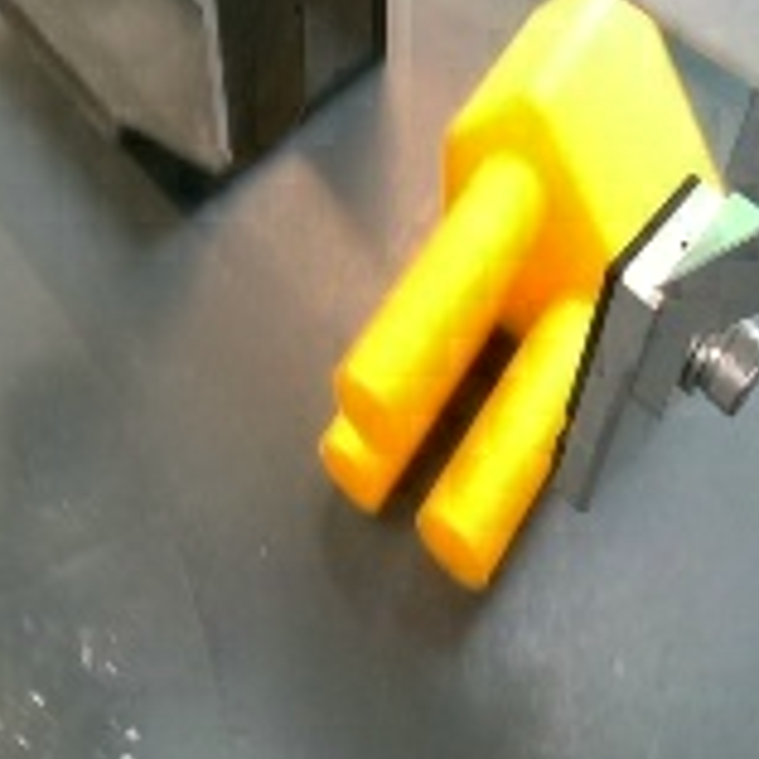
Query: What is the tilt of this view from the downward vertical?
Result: 38 deg
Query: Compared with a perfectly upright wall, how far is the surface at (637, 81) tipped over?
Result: 44 deg
